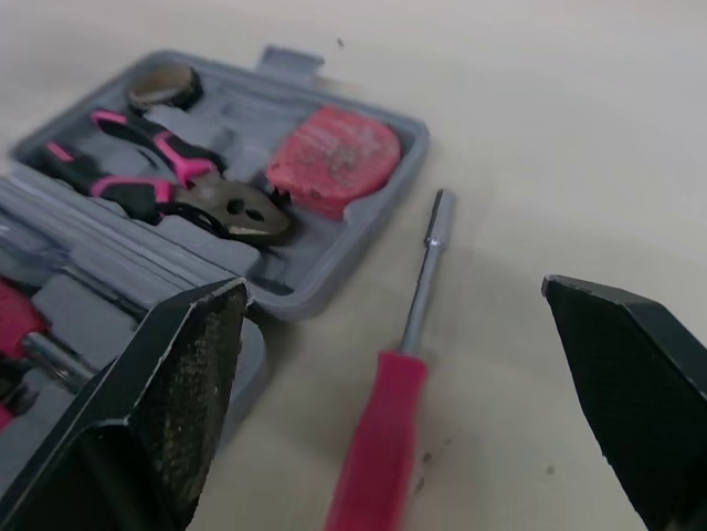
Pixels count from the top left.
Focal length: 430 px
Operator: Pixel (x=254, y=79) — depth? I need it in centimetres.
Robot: Approx. 26 cm.
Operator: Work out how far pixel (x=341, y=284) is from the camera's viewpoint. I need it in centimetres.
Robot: Approx. 18 cm.
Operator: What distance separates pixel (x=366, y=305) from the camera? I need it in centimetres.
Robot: Approx. 17 cm.
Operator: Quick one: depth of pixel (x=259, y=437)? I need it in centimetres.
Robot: Approx. 15 cm.
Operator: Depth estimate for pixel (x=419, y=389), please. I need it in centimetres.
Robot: Approx. 14 cm.
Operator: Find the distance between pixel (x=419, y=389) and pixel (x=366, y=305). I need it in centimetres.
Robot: Approx. 4 cm.
